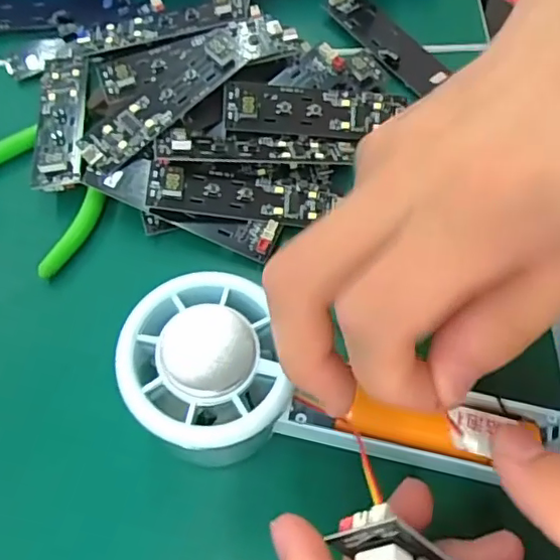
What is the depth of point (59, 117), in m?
0.284
